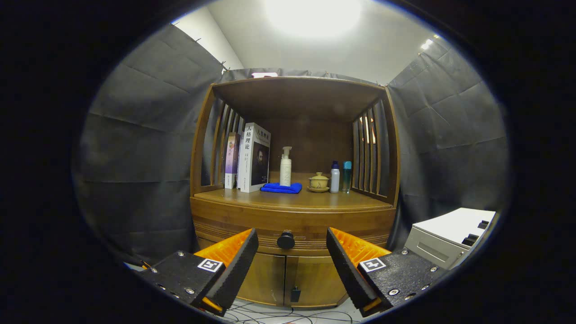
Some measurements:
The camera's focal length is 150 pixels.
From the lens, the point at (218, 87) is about 34.9 cm away.
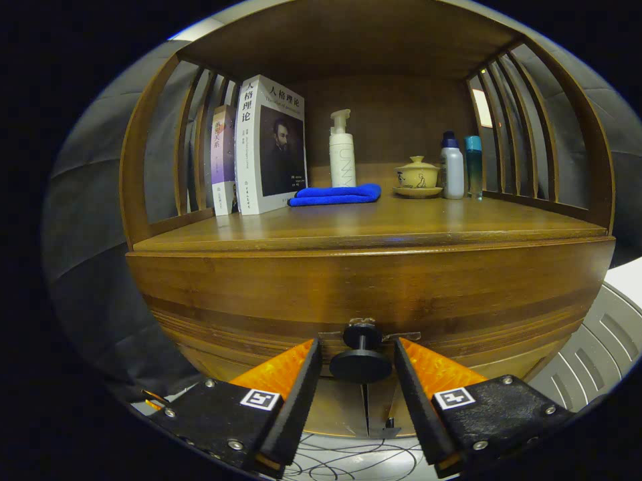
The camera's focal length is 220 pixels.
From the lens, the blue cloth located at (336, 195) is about 32.6 cm away.
